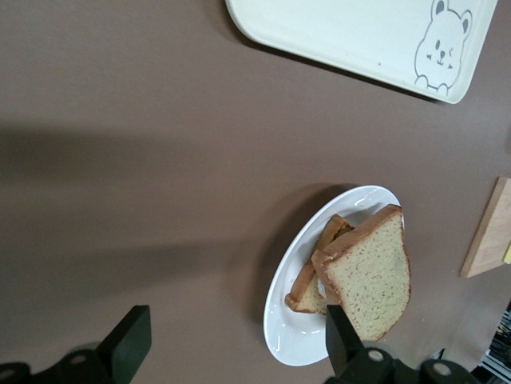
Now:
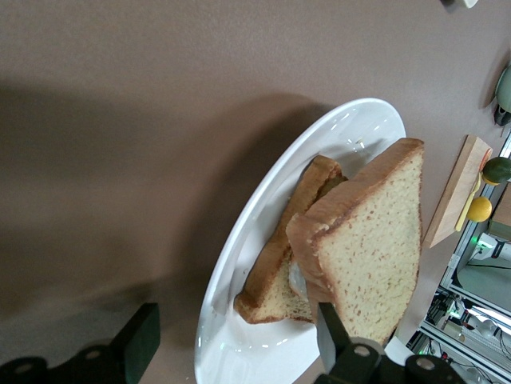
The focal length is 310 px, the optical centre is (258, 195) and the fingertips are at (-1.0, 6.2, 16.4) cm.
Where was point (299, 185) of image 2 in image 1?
[324, 232]
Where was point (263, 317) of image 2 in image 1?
[302, 308]
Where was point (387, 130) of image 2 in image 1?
[383, 198]
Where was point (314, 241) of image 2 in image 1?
[324, 265]
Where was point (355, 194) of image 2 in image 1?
[350, 240]
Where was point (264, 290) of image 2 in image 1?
[302, 292]
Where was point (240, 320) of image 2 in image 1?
[288, 309]
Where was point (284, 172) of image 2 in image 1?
[313, 225]
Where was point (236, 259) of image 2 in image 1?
[285, 274]
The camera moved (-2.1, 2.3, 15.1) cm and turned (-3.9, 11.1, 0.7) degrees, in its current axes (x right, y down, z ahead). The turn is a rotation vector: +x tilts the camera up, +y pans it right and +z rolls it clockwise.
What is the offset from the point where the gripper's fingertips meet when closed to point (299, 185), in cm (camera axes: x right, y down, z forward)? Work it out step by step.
In image 1: (324, 232)
Lens distortion: small
With the camera's turn undone = (324, 232) rotated by (3.9, -11.1, -0.7) degrees = (263, 210)
Disparity in x = 263 − 299 = -36 px
Pixels from centre = 263 − 258 = 5 px
Depth = (focal length × move right − pixels from centre × move ahead) / disparity = (310 × (-2.1) − 5 × 15.1) / (-36) = (-651 − 75.5) / (-36) = -726.5 / (-36) = 20.2 cm
Right of the camera = (x − centre x) × depth / focal length = (299 − 258) × 20.2 / 310 = 2.7 cm
Down from the camera = (y − centre y) × depth / focal length = (185 − 195) × 20.2 / 310 = -0.7 cm
Offset = (right, down, depth) − fingertips = (2.7, -0.7, 20.2) − (-1.0, 6.2, 16.4) = (3.7, -6.9, 3.8) cm
Is that point where the fingertips would close? no
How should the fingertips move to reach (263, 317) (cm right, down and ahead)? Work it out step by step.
In image 1: (302, 308)
Lens distortion: small
With the camera's turn undone = (302, 308) rotated by (3.9, -11.1, -0.7) degrees = (243, 284)
Disparity in y = 284 − 317 = -33 px
Pixels from centre = 284 − 195 = 89 px
Depth = (focal length × move down − pixels from centre × move ahead) / disparity = (310 × 2.3 − 89 × 15.1) / (-33) = (713 − 1343.9) / (-33) = -630.9 / (-33) = 19.1 cm
Right of the camera = (x − centre x) × depth / focal length = (263 − 258) × 19.1 / 310 = 0.3 cm
Down from the camera = (y − centre y) × depth / focal length = (317 − 195) × 19.1 / 310 = 7.5 cm
Offset = (right, down, depth) − fingertips = (0.3, 7.5, 19.1) − (-1.0, 6.2, 16.4) = (1.3, 1.3, 2.7) cm
Is that point where the fingertips would close? no
